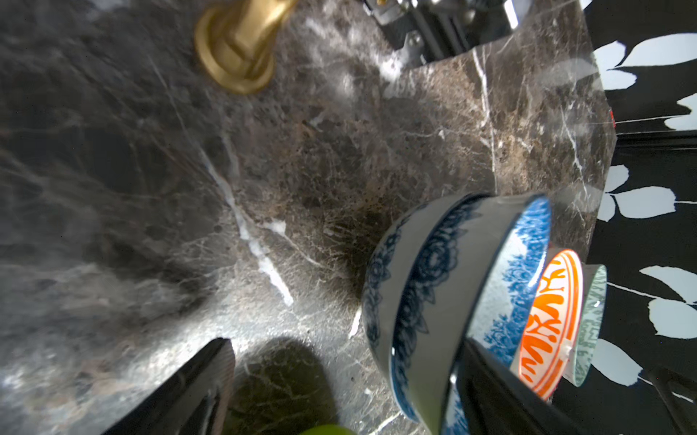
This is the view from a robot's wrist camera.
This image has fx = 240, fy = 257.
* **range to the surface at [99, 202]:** 0.084 m.
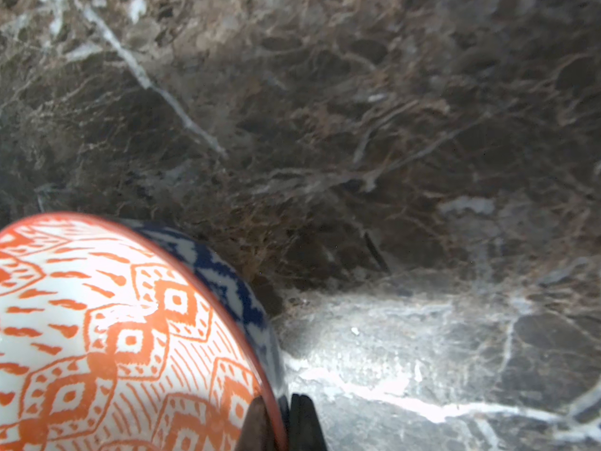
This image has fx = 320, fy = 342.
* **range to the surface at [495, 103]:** 0.100 m.
